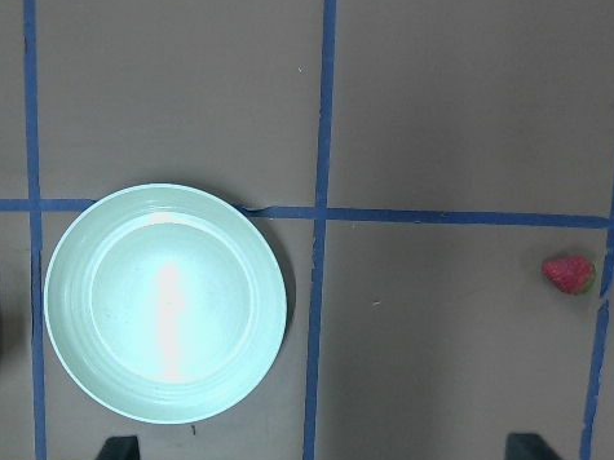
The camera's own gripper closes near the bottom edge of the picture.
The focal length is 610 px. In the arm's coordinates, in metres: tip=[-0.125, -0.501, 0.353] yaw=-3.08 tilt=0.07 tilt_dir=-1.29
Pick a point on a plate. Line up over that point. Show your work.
Plate: at (166, 305)
Going straight down, the gripper lands at: (308, 288)
Gap right in the image ≈ -0.120 m
Gap up in the image ≈ -0.013 m
Image right, in the arm's axes = (cos(yaw), sin(yaw)) = (cos(-3.08), sin(-3.08)) = (-0.998, -0.062)
Image up, in the arm's axes = (-sin(yaw), cos(yaw)) = (0.062, -0.998)
Move = gap right * image right + gap up * image up = -0.120 * (-0.998, -0.062) + (-0.013) * (0.062, -0.998) = (0.119, 0.020) m
Target = tip + move = (-0.125, -0.501) + (0.119, 0.020) = (-0.006, -0.481) m
Distance to move = sqrt(0.119^2 + 0.020^2) = 0.121 m
Lined up already (within 0.02 m)? 0.121 >= 0.02, so no
